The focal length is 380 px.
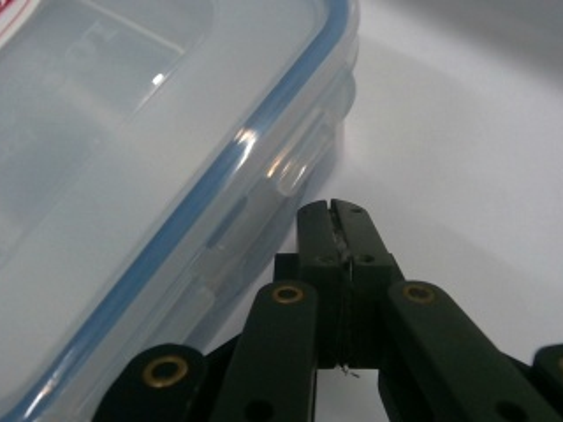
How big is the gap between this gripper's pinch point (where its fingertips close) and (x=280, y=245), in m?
0.023

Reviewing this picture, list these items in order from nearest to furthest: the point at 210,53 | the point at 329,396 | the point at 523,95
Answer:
the point at 329,396 → the point at 523,95 → the point at 210,53

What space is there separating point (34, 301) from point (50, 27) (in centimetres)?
13.9

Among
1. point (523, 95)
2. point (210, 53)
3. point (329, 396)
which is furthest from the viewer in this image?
point (210, 53)

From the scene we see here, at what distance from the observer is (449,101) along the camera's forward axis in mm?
146

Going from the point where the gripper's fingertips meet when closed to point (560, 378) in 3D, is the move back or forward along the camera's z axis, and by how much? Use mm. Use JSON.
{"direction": "back", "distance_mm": 61}

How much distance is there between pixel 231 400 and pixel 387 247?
0.095 meters

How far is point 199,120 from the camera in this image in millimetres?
163

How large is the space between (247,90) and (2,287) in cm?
12.5

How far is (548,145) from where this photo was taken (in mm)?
133

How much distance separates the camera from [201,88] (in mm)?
169

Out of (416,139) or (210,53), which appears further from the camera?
(210,53)

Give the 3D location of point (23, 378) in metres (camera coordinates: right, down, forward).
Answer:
(-0.092, 0.060, 0.139)

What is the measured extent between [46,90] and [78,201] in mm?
64

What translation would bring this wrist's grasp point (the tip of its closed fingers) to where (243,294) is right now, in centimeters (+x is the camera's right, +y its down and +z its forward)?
(-2.5, 2.0, 1.0)

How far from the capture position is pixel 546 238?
0.123 metres

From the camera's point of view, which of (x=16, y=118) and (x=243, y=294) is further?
(x=16, y=118)

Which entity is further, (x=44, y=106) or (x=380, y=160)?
(x=44, y=106)

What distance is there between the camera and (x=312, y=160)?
136mm

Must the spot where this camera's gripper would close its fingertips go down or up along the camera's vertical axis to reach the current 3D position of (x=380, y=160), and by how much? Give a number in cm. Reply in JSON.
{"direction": "up", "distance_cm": 2.5}

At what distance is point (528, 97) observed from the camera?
0.140m

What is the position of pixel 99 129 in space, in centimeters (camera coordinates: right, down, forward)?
(-8.0, -3.6, 17.1)

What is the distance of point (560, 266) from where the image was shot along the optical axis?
0.119 meters

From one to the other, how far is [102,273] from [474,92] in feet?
0.520

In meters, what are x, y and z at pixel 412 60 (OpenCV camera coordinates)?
(0.054, -0.062, 0.155)

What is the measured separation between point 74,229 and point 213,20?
0.370 ft

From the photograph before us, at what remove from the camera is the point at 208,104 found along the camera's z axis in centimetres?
16.5
